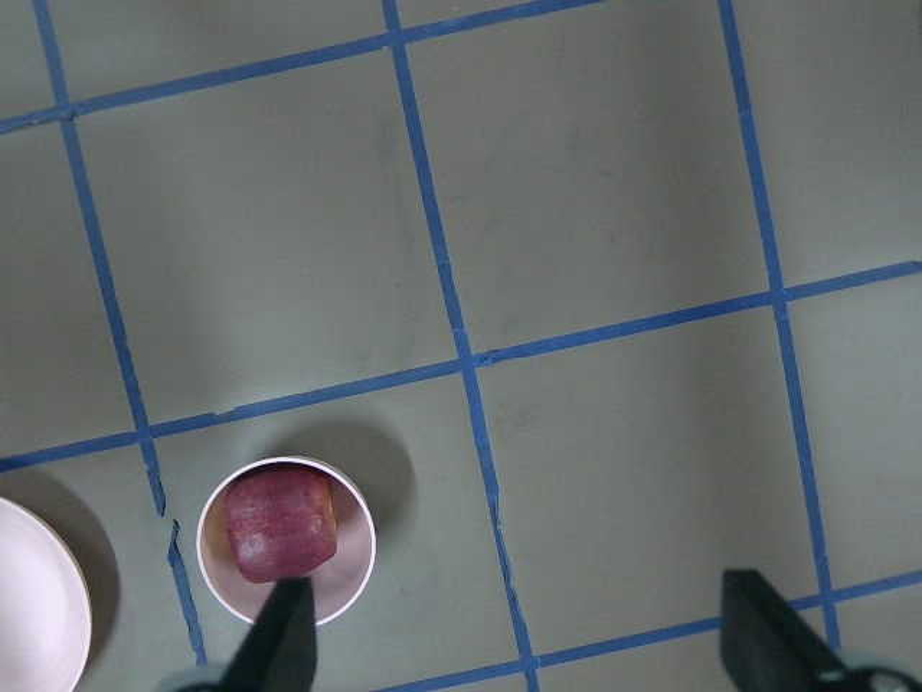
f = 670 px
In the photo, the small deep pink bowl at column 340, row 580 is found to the left of the gripper.
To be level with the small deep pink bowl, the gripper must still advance 0.31 m.
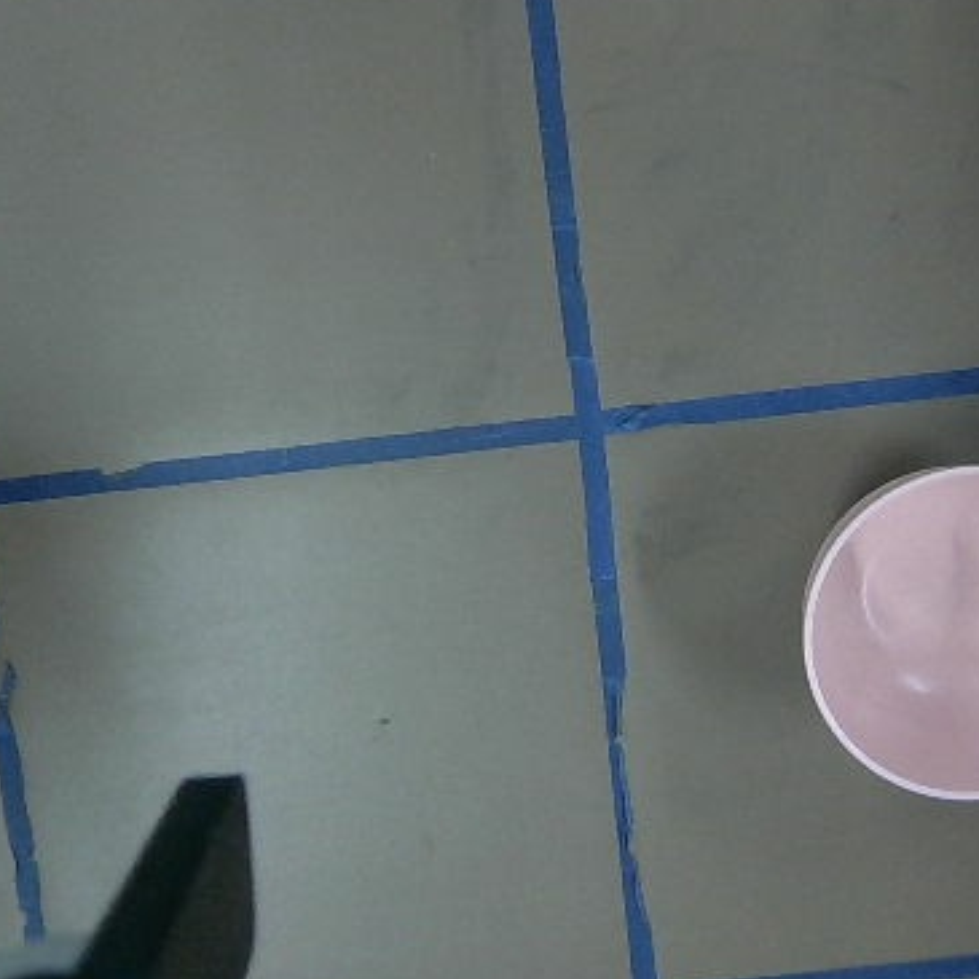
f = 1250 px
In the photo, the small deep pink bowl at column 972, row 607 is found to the right of the gripper.
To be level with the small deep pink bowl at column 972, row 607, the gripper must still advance 0.31 m.
